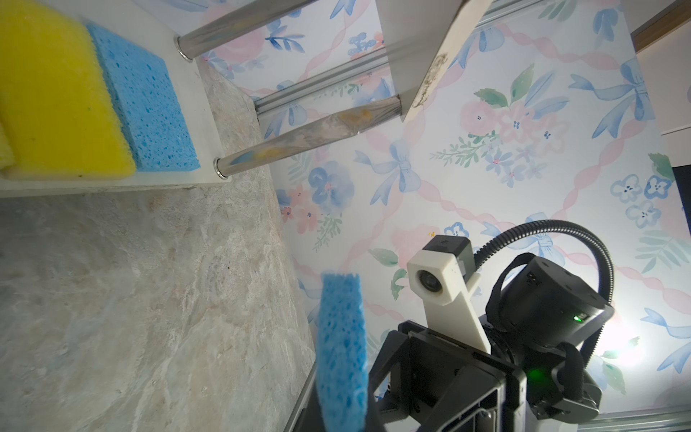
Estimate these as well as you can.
How far ahead along the tool axis is the yellow sponge located at x=58, y=117 from the TCP?
Answer: 119 mm
whats the distance to the end blue sponge located at x=135, y=71 from the gripper fingers
Answer: 313 mm
The yellow sponge located at x=58, y=117, relative to the gripper: left side or right side?
Answer: Left
